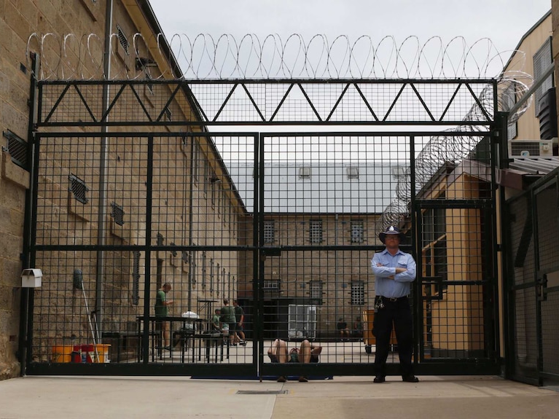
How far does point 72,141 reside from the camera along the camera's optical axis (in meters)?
12.0

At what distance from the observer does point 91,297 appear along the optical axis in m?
12.6

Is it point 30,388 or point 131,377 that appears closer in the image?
point 30,388

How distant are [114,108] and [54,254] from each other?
4.15m

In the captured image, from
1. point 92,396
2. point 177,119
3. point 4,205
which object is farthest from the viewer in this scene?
point 177,119

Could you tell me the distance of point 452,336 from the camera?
13644 mm

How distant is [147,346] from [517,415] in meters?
4.66

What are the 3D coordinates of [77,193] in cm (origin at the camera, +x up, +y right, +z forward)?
(25, -317, 1187)

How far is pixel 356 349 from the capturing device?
21.0m

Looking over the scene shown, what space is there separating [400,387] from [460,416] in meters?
2.32

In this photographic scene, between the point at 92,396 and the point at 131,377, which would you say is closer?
the point at 92,396

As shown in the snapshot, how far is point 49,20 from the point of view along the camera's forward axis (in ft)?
34.0

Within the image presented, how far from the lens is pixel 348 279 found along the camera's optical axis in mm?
34826

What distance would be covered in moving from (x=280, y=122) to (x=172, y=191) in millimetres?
11550

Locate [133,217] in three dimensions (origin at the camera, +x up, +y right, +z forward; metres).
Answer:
(-0.17, -3.18, 16.38)

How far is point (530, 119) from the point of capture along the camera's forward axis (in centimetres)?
1642

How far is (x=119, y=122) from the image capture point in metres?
8.96

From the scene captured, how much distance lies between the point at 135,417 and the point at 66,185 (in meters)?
6.24

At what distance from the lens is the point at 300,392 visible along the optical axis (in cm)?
757

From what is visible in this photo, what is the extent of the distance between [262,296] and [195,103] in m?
2.51

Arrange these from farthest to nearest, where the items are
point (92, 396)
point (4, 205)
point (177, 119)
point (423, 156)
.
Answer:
point (177, 119), point (423, 156), point (4, 205), point (92, 396)

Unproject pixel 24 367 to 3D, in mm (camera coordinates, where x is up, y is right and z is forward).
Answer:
(-1878, -3028, 8990)
